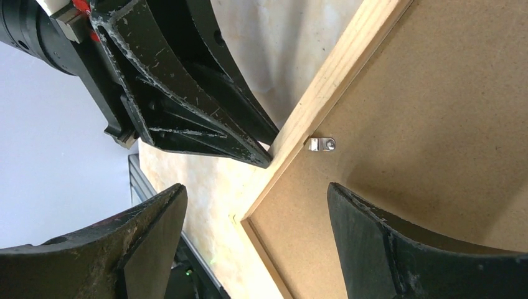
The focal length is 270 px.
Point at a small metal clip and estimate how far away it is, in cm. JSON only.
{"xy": [321, 144], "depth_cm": 15.8}
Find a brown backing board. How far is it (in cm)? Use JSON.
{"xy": [426, 124], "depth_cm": 11.6}
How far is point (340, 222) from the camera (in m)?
0.128
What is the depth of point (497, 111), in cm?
9.8
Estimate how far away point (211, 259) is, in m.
0.344
